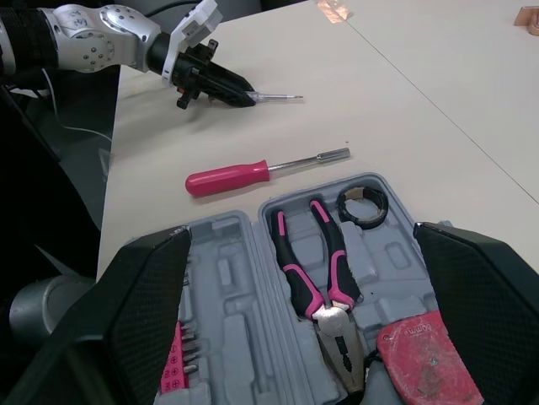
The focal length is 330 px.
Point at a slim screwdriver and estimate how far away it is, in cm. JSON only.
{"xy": [225, 179], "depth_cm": 34.0}
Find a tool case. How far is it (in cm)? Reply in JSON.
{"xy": [261, 354], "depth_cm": 22.5}
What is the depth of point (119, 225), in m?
0.338
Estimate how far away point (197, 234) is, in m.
0.300
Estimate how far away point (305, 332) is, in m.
0.229
